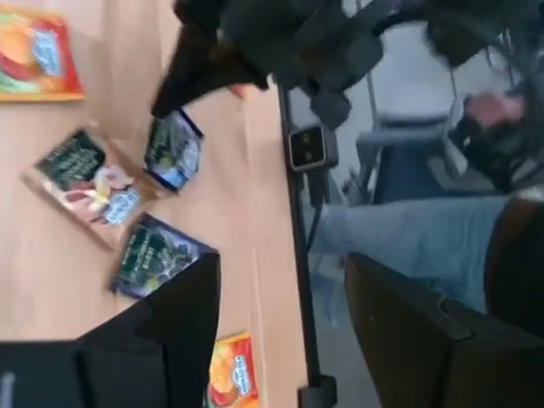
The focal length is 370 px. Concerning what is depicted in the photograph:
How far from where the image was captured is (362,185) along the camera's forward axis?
1333 millimetres

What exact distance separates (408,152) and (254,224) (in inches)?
40.11

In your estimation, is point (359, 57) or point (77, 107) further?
point (77, 107)

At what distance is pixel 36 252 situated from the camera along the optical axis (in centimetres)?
22.2

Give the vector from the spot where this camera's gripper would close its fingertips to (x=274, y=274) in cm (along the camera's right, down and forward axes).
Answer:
(-0.1, 5.1, 26.0)

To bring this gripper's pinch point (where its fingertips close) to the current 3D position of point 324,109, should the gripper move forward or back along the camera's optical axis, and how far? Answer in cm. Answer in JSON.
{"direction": "forward", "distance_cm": 12.4}

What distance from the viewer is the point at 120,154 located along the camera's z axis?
27.3 cm

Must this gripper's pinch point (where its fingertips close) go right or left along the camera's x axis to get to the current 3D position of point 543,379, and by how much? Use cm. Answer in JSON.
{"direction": "right", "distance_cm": 2.8}

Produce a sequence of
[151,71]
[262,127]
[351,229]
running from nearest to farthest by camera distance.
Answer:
[151,71]
[262,127]
[351,229]

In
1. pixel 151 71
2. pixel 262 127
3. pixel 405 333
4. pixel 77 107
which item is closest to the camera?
pixel 405 333

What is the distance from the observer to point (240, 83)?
0.22m

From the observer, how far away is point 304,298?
0.39 meters

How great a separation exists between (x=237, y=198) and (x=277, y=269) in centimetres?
8.4

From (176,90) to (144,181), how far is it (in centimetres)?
8.7

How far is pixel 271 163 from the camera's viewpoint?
15.55 inches

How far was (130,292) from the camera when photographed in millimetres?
257

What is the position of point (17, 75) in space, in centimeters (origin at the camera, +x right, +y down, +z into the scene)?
(-16.5, -8.4, 22.7)

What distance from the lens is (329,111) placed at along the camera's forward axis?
0.23 meters

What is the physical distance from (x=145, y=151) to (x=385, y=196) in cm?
112.3

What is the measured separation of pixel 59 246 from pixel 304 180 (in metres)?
0.26

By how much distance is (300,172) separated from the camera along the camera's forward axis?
39.8cm

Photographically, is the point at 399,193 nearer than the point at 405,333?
No

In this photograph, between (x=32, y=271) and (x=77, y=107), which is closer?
(x=32, y=271)

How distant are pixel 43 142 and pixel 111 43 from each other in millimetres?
101

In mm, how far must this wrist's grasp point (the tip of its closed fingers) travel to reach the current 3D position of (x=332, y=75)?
111

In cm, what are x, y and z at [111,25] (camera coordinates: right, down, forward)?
(-12.8, -14.3, 28.6)

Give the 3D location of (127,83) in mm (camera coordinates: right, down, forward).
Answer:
(-116, -97, 287)
